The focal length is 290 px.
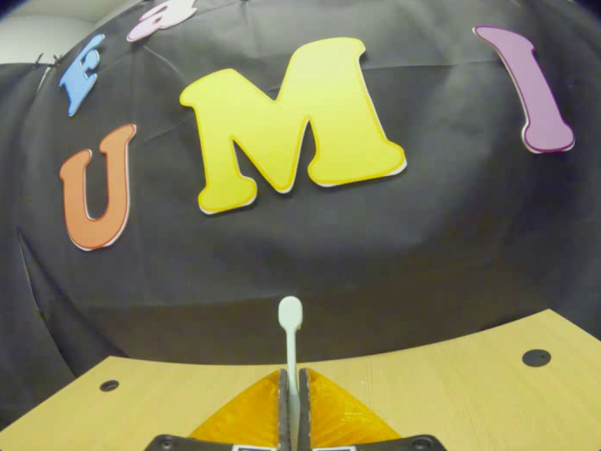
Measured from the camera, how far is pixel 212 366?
1.604 ft

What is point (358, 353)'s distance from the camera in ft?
1.484

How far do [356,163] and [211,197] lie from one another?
238mm

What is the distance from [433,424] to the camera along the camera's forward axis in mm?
238

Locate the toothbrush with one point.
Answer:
(290, 340)

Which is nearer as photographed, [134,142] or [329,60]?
[329,60]

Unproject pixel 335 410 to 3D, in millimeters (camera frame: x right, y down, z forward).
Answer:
(15, 85, 89)

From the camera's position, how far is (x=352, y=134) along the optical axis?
1.264ft

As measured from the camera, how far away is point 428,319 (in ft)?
1.367

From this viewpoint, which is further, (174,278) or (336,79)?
(174,278)

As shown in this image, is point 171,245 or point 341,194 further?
point 171,245

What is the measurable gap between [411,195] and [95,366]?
0.837 m

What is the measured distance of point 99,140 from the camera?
1.612 ft

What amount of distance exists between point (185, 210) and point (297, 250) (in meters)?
0.212

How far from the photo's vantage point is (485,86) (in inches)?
12.54

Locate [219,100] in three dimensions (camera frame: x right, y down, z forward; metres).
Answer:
(-0.140, -0.255, 0.431)

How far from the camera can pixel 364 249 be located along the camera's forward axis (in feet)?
1.307

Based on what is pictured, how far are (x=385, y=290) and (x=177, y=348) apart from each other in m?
0.442
